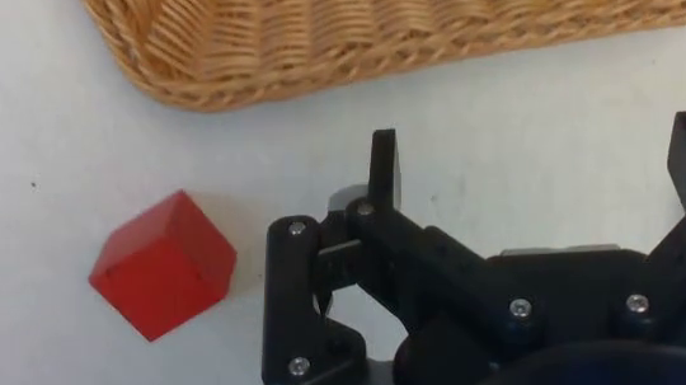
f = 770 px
> What gripper opening do I need for the red block seen at 163,264? Answer in cm. Just the number.
6.7
> How much distance separates the camera from the red block seen at 163,264? Answer in cm. Just the number.
38.7
